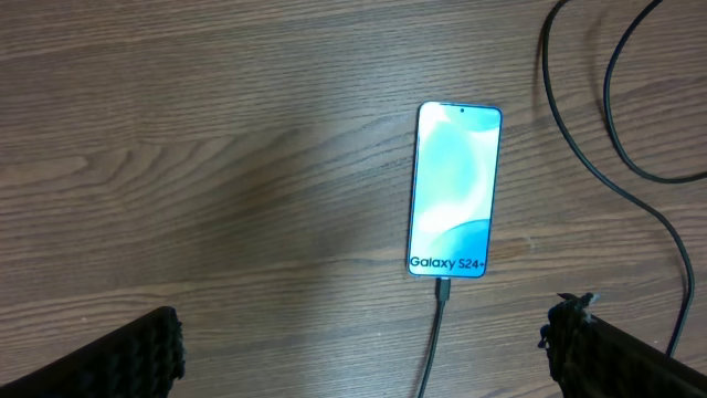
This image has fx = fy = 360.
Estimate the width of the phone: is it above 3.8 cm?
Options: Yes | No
Yes
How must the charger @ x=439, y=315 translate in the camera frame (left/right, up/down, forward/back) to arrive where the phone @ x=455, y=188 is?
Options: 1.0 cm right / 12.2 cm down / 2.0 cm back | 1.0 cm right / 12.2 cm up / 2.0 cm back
1.0 cm right / 12.2 cm up / 2.0 cm back
